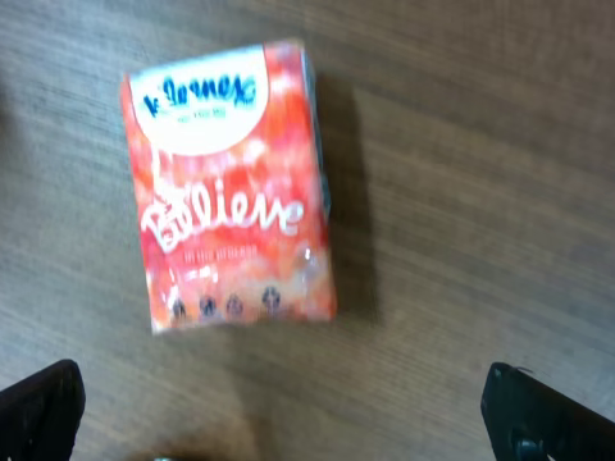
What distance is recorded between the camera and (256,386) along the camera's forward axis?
140mm

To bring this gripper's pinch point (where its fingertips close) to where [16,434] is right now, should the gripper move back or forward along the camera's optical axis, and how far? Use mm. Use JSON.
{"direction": "back", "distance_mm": 25}

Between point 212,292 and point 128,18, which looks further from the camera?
point 128,18

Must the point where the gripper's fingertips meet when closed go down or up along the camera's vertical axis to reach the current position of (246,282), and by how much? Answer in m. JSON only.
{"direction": "up", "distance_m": 0.021}

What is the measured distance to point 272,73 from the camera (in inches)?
4.14

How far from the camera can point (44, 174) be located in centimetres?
14.3

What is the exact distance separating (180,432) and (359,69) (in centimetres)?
13.7

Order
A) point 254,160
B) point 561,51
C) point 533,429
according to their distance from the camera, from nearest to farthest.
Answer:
point 533,429
point 254,160
point 561,51

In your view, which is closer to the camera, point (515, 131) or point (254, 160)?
point (254, 160)

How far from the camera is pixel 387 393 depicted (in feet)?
0.448

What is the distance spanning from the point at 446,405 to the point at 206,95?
119 millimetres

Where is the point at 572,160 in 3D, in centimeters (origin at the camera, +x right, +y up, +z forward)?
(7.9, 2.1, 12.9)

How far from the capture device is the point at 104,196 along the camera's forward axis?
0.142 meters

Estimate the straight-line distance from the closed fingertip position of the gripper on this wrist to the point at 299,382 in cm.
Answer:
4.7

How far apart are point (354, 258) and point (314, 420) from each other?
56 mm

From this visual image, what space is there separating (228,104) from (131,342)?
0.092 m

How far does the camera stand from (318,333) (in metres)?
0.138

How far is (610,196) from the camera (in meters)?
0.128

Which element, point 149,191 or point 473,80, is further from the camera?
point 473,80

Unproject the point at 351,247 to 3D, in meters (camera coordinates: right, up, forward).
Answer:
(0.014, -0.006, 0.135)

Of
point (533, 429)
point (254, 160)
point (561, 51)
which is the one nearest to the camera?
point (533, 429)

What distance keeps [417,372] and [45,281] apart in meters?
0.134

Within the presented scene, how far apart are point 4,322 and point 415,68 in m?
0.170

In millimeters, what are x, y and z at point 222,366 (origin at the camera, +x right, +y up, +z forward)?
(-29, -47, 141)

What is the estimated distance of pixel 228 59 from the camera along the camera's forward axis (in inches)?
4.14

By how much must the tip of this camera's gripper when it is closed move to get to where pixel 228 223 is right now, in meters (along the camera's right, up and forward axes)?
(-0.015, 0.036, 0.012)

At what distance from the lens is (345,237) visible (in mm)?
135
